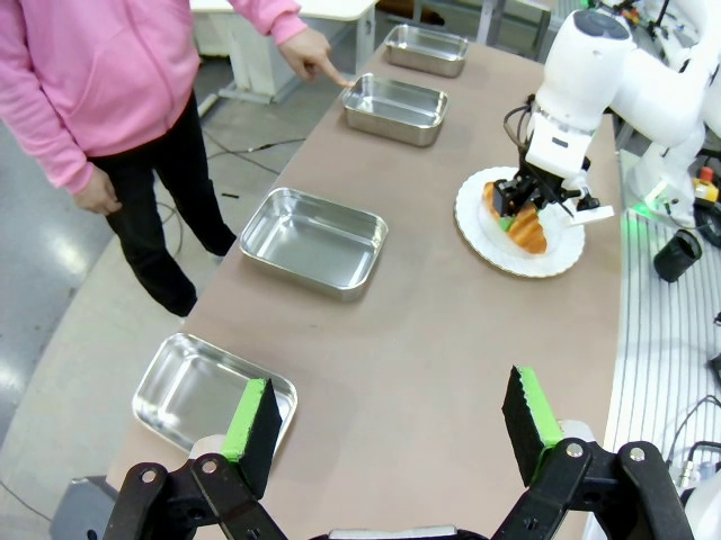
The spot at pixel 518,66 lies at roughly 89cm from the camera.
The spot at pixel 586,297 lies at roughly 57cm from the camera.
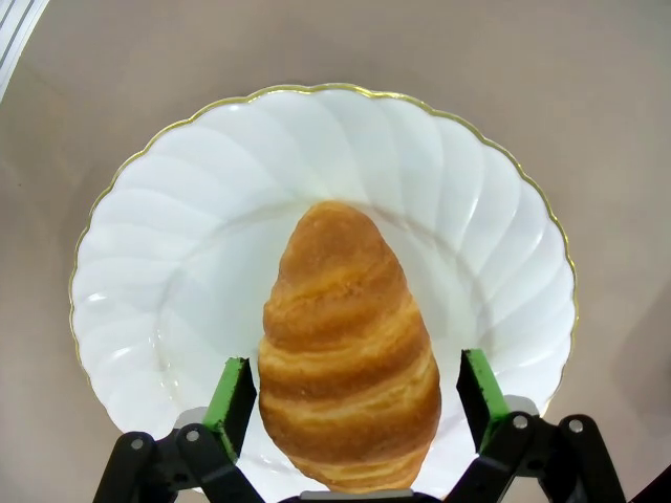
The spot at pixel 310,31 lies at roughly 12cm from the camera.
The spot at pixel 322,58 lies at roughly 12cm from the camera.
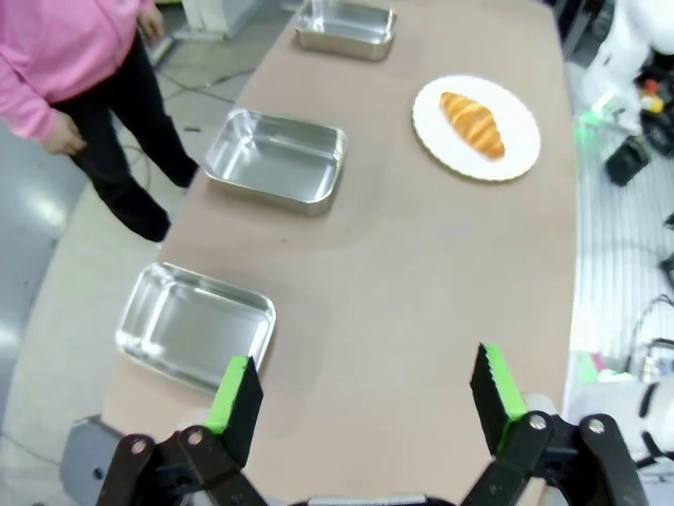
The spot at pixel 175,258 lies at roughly 50cm from the camera.
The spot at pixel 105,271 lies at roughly 145cm from the camera.
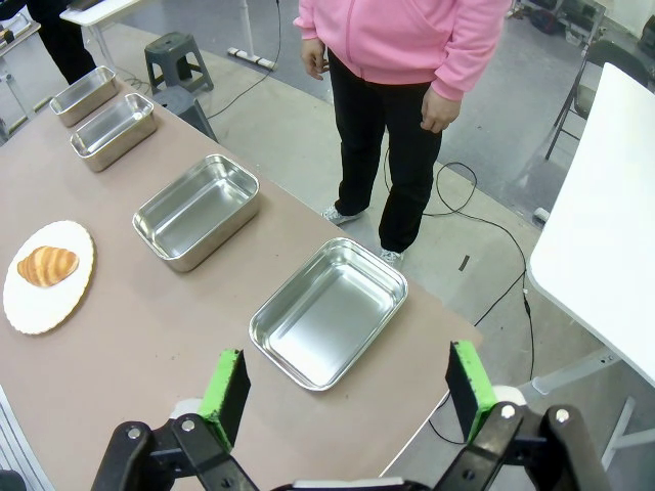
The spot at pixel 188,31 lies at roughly 275cm from the camera.
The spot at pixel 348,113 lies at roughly 110cm from the camera.
